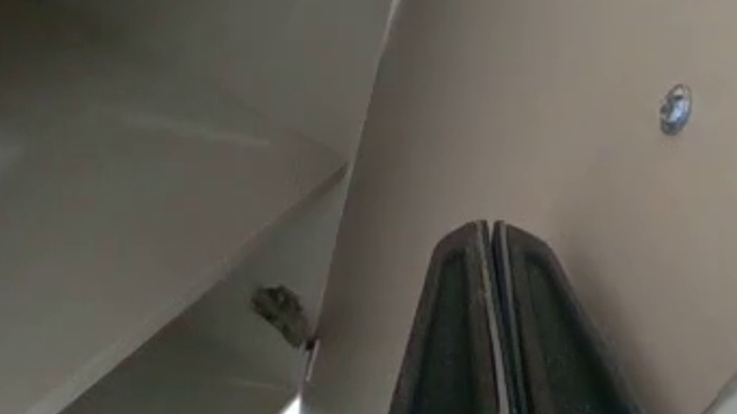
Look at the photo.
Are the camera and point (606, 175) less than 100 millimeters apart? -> Nope.
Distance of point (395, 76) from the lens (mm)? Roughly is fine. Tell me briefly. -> Maybe 400 millimeters.
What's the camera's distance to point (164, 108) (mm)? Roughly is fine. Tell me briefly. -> It's roughly 509 millimeters from the lens.
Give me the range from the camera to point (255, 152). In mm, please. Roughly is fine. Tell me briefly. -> About 492 millimeters.
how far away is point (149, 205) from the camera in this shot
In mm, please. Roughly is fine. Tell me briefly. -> 430 millimeters, roughly.
